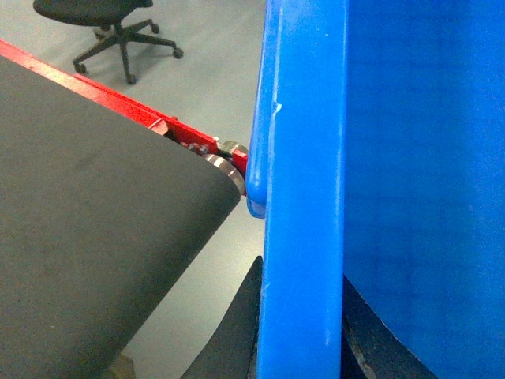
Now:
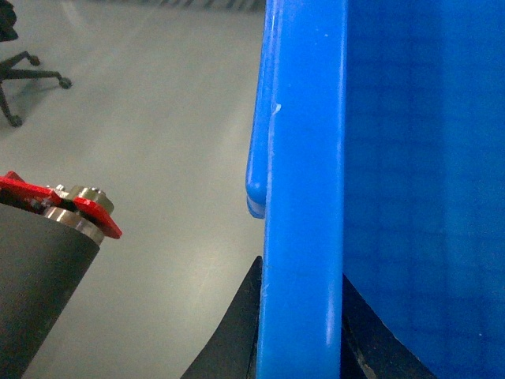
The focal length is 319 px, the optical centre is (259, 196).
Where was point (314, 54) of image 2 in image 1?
moved
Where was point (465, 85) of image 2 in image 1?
out of view
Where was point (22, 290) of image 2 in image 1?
[193, 212]
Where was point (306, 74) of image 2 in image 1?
moved
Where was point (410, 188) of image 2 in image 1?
out of view
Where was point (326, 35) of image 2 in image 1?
moved
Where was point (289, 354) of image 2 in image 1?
moved
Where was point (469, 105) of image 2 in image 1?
out of view
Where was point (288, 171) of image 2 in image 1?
moved
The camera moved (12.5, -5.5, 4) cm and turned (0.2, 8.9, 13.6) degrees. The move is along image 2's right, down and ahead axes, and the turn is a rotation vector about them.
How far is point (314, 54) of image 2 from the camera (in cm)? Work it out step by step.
Match in image 1: it moved, so can't triangulate
Estimated depth ≈ 6.9 cm
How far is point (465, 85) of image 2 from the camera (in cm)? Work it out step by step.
Match in image 1: out of view, so can't triangulate
Estimated depth ≈ 22.1 cm
